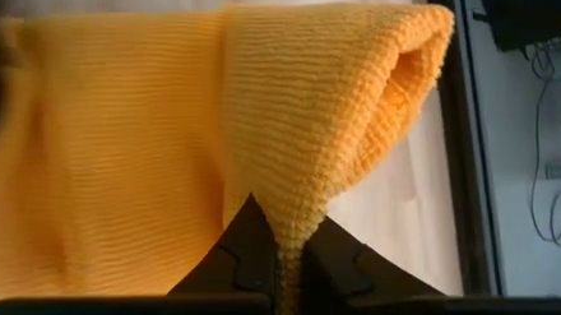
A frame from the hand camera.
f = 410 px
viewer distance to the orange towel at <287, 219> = 84 mm
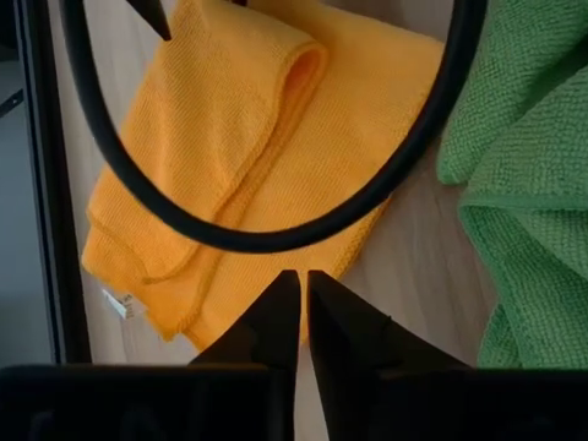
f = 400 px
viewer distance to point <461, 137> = 159 mm
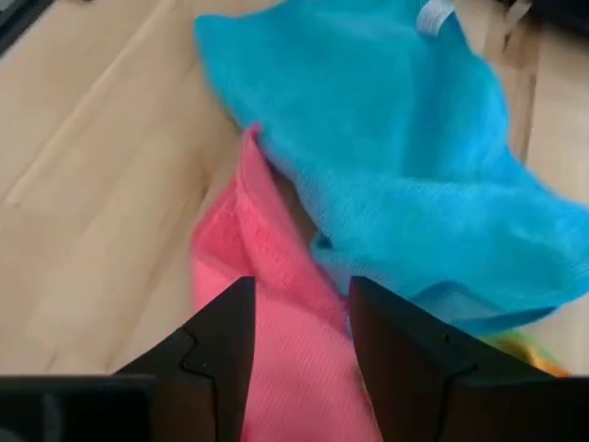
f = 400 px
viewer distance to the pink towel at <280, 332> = 186 mm
